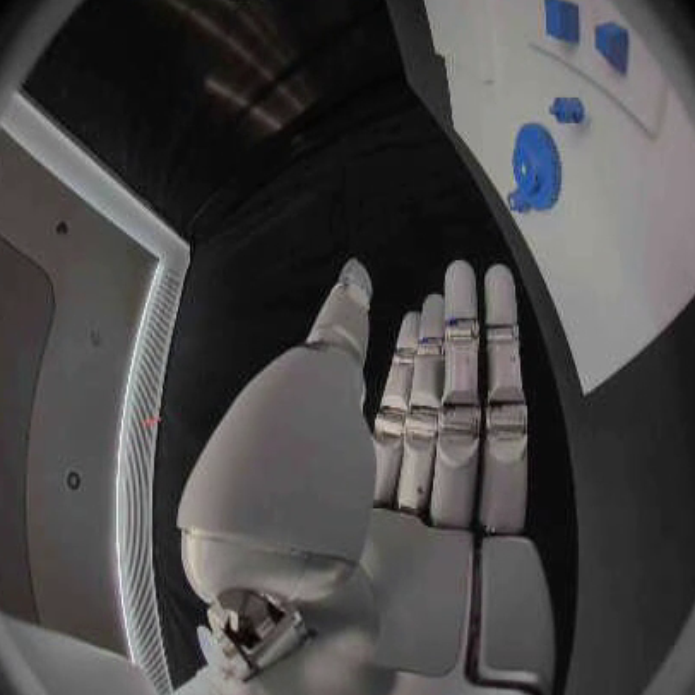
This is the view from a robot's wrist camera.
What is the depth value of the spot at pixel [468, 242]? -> 72.7 cm
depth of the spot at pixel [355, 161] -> 108.8 cm
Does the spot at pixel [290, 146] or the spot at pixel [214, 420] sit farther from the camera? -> The spot at pixel [290, 146]
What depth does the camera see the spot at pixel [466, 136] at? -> 28.4 cm
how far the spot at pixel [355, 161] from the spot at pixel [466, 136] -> 96.5 cm
